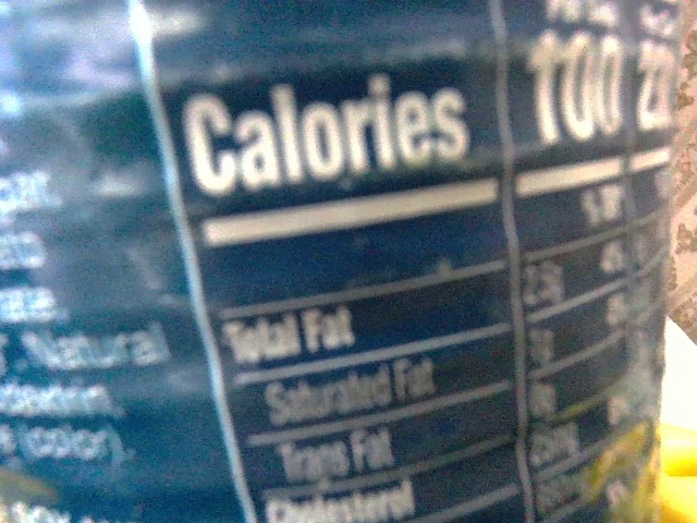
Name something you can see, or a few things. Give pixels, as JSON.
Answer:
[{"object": "blue label", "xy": [327, 272]}]

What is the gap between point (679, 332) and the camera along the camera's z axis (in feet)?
1.965

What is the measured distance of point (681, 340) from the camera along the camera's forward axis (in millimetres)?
589
